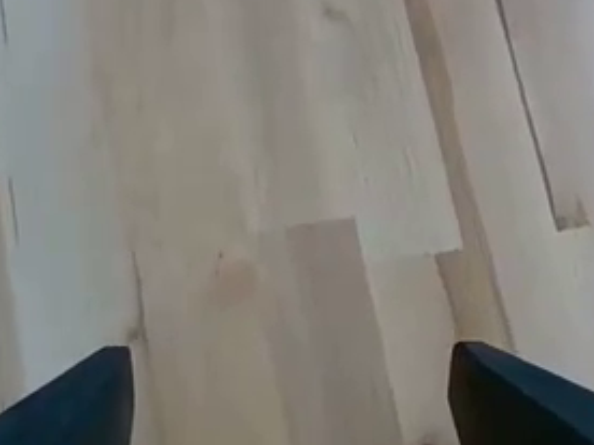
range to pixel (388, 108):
30 centimeters
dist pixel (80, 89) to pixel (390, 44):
13 centimeters
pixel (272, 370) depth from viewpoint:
26 centimeters
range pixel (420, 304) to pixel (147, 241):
11 centimeters
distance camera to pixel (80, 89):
27 centimeters
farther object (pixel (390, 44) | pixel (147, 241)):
pixel (390, 44)
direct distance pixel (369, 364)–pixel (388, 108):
11 centimeters
